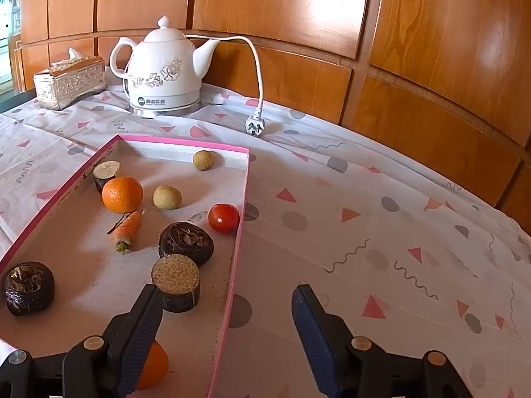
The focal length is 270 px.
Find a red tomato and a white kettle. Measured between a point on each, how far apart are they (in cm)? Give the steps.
Red tomato: pixel (222, 218), depth ~ 24.7 cm
White kettle: pixel (163, 70), depth ~ 43.2 cm
Offset across the image ~ 28.4 cm
Depth offset = 43.2 - 24.7 = 18.5 cm
Straight-line distance = sqrt(offset across the image**2 + depth offset**2) = sqrt(28.4**2 + 18.5**2) = 33.9 cm
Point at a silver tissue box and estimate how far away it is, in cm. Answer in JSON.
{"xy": [69, 82], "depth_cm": 52.4}
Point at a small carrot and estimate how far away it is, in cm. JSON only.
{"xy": [129, 231], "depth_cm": 22.5}
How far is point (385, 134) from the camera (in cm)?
43.7
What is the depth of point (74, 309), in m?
0.180
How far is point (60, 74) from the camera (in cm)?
49.4
